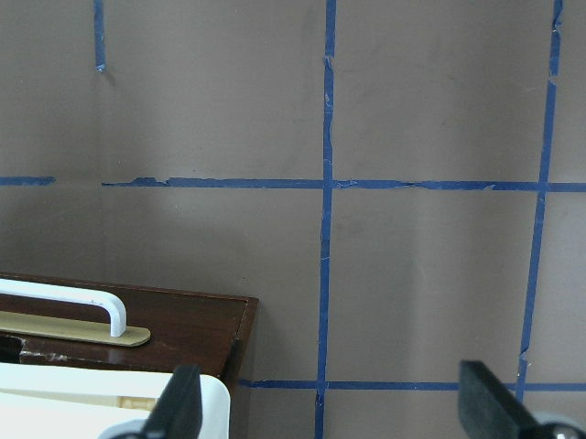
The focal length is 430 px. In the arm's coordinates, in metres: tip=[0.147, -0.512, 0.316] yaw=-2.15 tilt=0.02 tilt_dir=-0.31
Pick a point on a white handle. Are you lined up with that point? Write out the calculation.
White handle: at (21, 288)
Going straight down, the gripper lands at: (308, 245)
Error right in the image ≈ -0.218 m
Error up in the image ≈ -0.003 m
Image right, in the arm's axes = (cos(yaw), sin(yaw)) = (cos(-2.15), sin(-2.15)) = (-0.547, -0.837)
Image up, in the arm's axes = (-sin(yaw), cos(yaw)) = (0.837, -0.547)
Move = error right × image right + error up × image up = -0.218 × (-0.547, -0.837) + (-0.003) × (0.837, -0.547) = (0.117, 0.184) m
Target = tip + move = (0.147, -0.512) + (0.117, 0.184) = (0.264, -0.328) m
Length of the move = √(0.117² + 0.184²) = 0.218 m
Lined up (within 0.02 m)? 0.218 ≥ 0.02, so no
